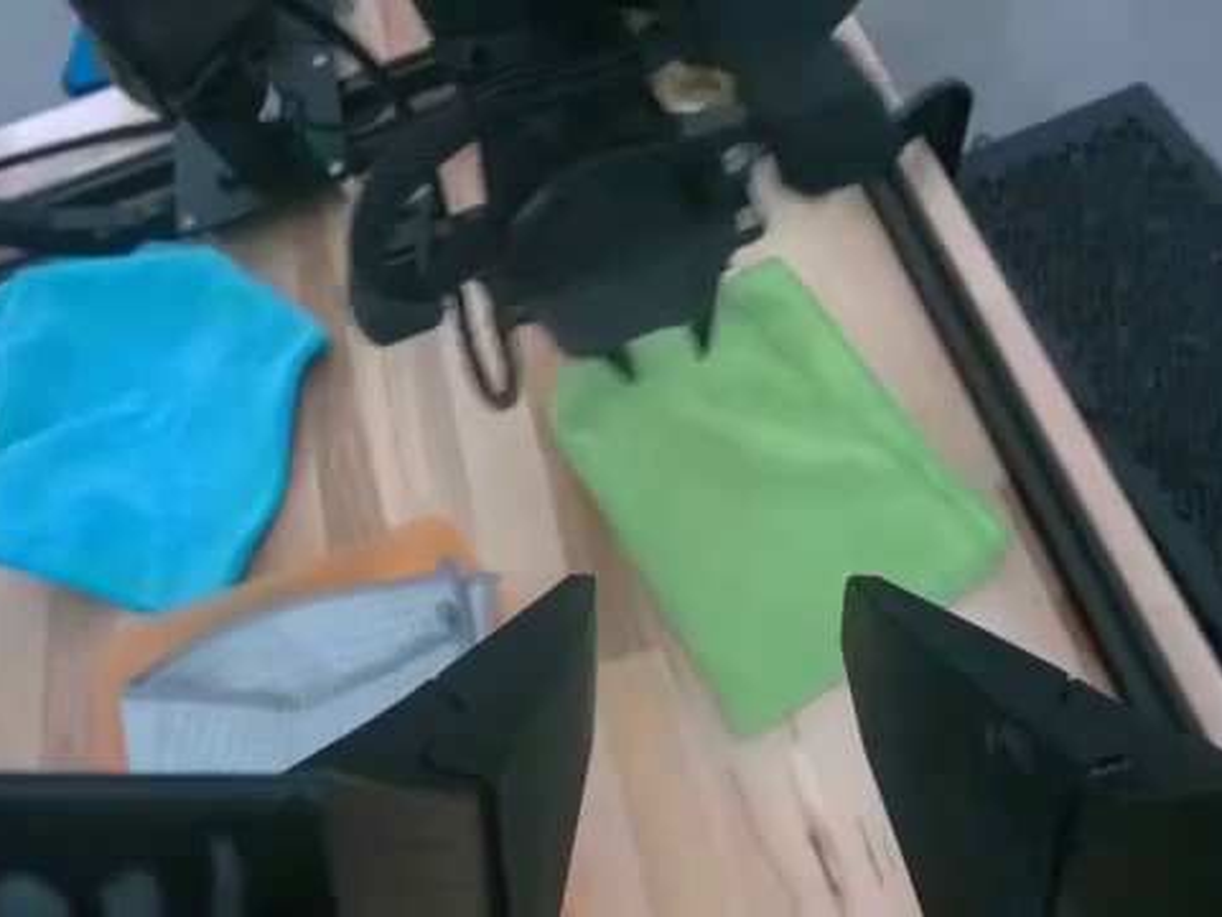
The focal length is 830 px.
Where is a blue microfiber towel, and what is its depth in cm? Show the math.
Position in the image: (110, 421)
Endpoints: (66, 585), (165, 245)
Apparent span = sqrt((165 - 66)**2 + (585 - 245)**2) = 354 px
True span ~ 22.2 cm
Distance from the camera = focal length * true span / apparent span = 830 * 22.2 / 354 = 52.1 cm
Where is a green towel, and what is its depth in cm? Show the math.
Position in the image: (754, 462)
Endpoints: (639, 567), (887, 393)
Apparent span = sqrt((887 - 639)**2 + (567 - 393)**2) = 303 px
True span ~ 15.5 cm
Distance from the camera = focal length * true span / apparent span = 830 * 15.5 / 303 = 42.5 cm
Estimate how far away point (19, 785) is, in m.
0.035
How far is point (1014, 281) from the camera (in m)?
0.749
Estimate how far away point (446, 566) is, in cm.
36.9
